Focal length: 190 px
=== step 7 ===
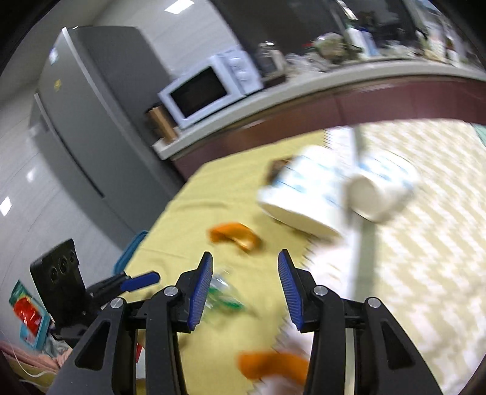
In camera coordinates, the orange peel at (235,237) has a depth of 224 mm.
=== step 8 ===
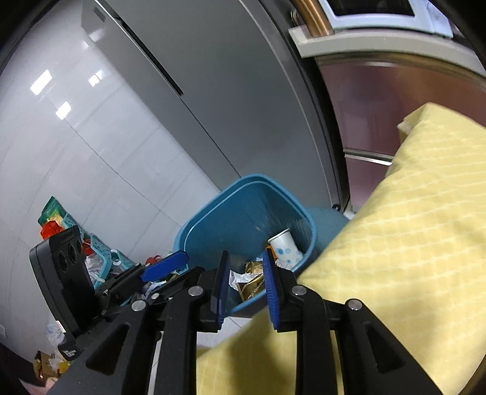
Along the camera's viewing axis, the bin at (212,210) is 324 mm out.
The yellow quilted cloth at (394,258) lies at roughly 92 mm from the camera.
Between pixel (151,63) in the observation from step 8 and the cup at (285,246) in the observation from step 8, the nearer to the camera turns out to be the cup at (285,246) in the observation from step 8.
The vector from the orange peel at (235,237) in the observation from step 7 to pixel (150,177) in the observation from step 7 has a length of 659 mm.
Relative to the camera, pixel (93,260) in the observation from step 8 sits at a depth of 748 mm.
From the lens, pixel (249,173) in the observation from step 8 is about 927 mm away.
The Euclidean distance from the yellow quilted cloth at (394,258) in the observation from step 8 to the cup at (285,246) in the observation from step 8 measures 224 mm.
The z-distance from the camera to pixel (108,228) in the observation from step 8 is 964 mm.
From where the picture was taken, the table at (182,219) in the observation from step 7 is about 360 mm away.
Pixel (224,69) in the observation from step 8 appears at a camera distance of 433 mm.
